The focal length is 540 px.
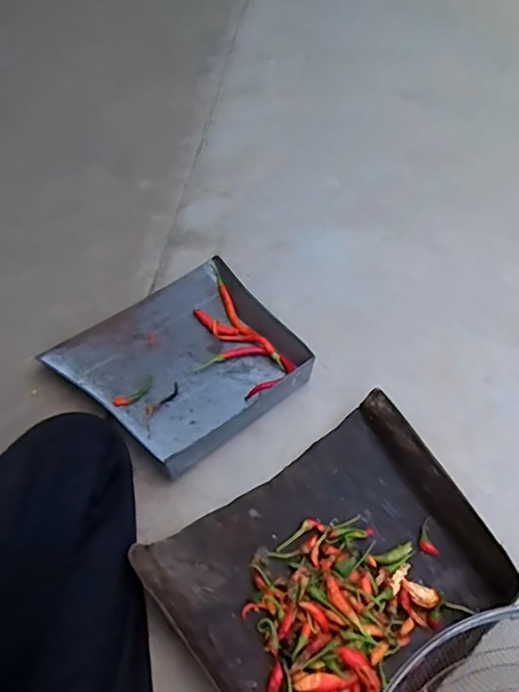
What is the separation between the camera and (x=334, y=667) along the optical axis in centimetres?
51.8

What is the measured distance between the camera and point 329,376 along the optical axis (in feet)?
2.41

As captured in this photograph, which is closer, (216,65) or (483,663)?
(483,663)

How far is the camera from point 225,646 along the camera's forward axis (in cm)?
52.9

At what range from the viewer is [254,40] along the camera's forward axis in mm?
1145

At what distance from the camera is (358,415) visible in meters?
0.68

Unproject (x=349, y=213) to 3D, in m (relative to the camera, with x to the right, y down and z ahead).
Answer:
(0.158, -0.234, 0.951)

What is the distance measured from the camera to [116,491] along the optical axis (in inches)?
21.10

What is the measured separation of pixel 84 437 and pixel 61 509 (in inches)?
3.13

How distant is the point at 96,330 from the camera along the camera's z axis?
2.495ft

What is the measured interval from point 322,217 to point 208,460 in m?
0.49

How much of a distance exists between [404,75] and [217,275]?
2.326 ft

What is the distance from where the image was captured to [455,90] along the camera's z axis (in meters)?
1.17

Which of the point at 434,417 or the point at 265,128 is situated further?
the point at 265,128

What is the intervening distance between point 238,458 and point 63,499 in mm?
224

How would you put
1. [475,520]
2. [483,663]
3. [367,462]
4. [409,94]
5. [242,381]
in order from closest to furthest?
[483,663] → [475,520] → [367,462] → [242,381] → [409,94]

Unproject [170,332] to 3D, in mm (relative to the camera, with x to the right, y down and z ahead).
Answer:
(-127, -20, 774)

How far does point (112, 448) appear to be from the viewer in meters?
0.56

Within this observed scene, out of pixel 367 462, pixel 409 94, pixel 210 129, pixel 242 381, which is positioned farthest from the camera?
pixel 409 94

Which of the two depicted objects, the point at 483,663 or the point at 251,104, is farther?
the point at 251,104

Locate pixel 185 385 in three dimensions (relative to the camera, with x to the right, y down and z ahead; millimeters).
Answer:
(-100, 54, 733)

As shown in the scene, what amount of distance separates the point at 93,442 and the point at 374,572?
0.33m

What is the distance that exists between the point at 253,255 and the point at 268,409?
0.30 meters
